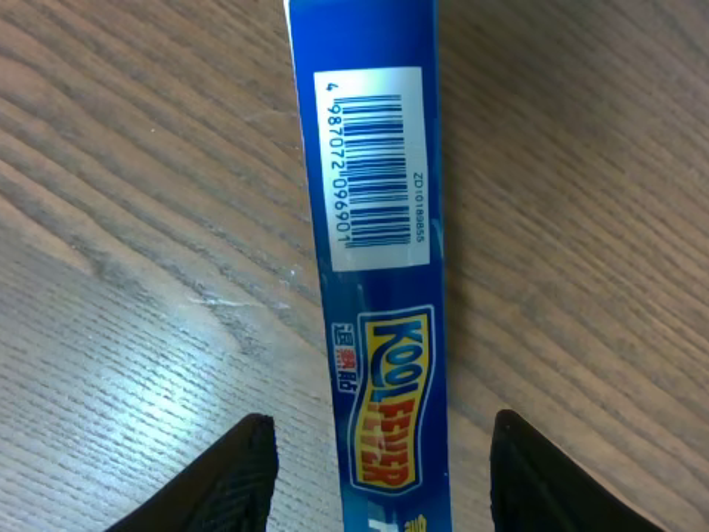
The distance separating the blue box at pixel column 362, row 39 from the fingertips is 7.3 cm.
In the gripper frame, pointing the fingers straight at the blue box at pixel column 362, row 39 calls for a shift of 0.1 cm to the left and 7.1 cm up.
